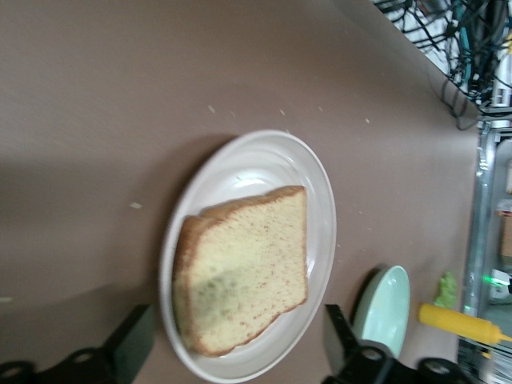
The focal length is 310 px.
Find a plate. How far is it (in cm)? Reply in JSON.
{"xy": [262, 162], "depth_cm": 25.8}
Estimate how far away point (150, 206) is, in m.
0.20
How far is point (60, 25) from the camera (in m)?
0.16
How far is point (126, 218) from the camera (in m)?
0.19
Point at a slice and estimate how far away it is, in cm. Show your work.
Pixel: (238, 276)
Edge pixels: (239, 199), (240, 344)
Apparent span = √((240 - 239)² + (344 - 199)²) = 145 px
Real span ≈ 11.7 cm
Depth = focal length · real span / apparent span = 310 · 11.7 / 145 = 25.0 cm
